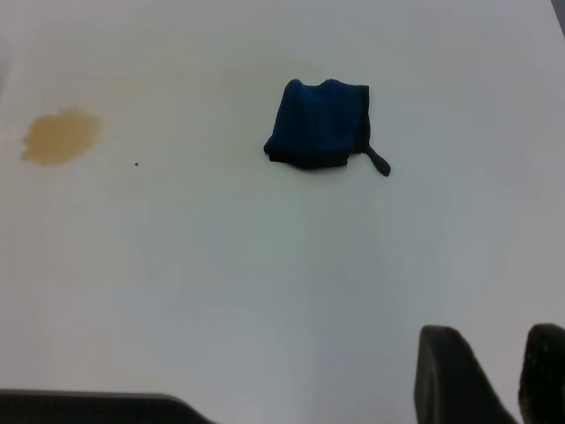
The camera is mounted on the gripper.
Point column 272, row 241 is 0 millimeters above the table.
